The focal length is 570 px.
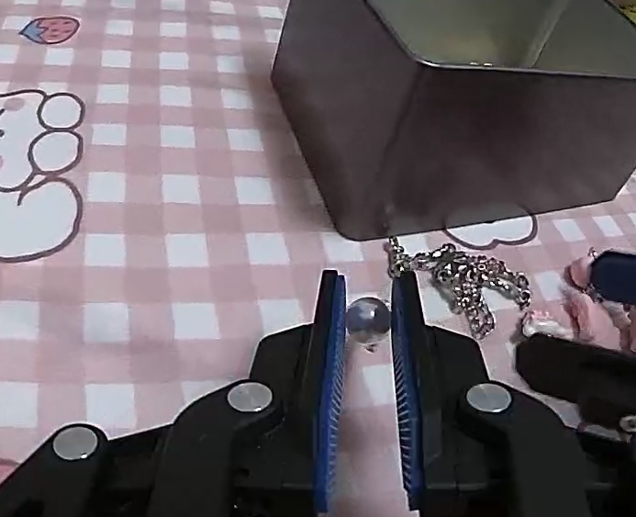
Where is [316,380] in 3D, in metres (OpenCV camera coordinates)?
(-0.001, 0.020, 0.090)

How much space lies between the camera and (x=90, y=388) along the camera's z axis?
0.130 metres

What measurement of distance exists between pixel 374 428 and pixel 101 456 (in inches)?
3.31

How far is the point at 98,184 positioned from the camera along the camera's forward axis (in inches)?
6.63

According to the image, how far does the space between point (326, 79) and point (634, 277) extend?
0.395 ft

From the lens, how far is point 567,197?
0.689 ft

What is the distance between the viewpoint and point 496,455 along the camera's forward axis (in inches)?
2.94

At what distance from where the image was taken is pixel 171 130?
0.191m

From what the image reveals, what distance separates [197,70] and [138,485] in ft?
0.594

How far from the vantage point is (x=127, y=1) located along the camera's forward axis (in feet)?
0.773

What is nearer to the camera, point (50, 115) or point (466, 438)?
point (466, 438)

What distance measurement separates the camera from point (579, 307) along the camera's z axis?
7.07 inches

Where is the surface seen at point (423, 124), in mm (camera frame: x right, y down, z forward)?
(28, -36, 146)

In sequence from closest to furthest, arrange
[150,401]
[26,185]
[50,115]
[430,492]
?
[430,492], [150,401], [26,185], [50,115]

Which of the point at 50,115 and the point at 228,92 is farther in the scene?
the point at 228,92

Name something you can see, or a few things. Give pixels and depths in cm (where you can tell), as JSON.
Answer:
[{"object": "small pearl earring", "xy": [367, 316], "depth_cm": 14.9}, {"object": "pink checked tablecloth", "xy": [92, 270], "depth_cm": 15.0}, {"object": "metal tin", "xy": [484, 97], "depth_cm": 14.4}, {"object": "silver chain", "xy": [463, 281]}]

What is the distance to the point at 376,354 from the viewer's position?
157 millimetres

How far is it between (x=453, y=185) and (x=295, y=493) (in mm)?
124
